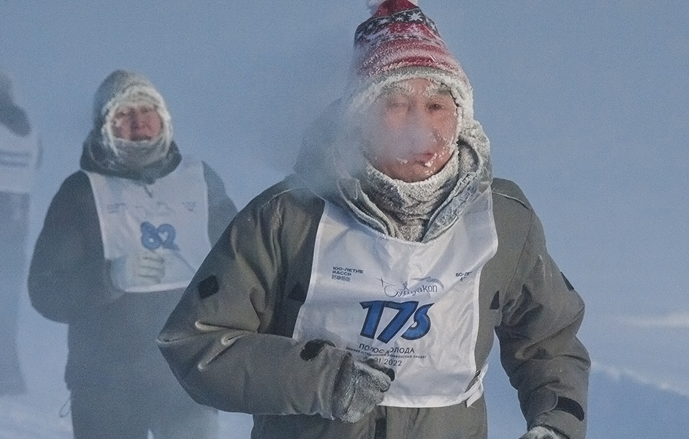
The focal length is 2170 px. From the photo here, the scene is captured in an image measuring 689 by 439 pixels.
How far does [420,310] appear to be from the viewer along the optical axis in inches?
147

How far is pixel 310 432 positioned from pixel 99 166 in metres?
3.80

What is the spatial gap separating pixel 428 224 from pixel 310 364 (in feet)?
1.20

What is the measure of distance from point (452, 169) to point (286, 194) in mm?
296

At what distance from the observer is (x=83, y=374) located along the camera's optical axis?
7.08 metres

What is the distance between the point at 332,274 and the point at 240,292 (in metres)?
0.16

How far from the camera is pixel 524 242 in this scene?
3.98 m

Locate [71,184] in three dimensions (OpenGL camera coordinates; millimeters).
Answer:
(-921, 117, -7332)

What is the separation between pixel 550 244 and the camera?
676 inches

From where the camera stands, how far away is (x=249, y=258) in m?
3.73

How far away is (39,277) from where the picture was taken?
23.4ft

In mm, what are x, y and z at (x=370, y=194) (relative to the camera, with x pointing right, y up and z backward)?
(46, 44, -3756)

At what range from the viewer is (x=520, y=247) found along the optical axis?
13.0 feet

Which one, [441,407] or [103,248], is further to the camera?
[103,248]

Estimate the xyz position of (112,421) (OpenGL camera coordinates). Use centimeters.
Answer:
(-75, -66, -706)

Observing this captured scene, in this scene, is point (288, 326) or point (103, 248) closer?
point (288, 326)

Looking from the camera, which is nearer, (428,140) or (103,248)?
(428,140)

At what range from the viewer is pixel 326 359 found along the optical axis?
3.52 meters

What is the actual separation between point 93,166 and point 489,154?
369cm

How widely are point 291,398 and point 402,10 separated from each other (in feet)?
3.33

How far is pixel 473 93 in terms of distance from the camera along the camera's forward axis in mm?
4044
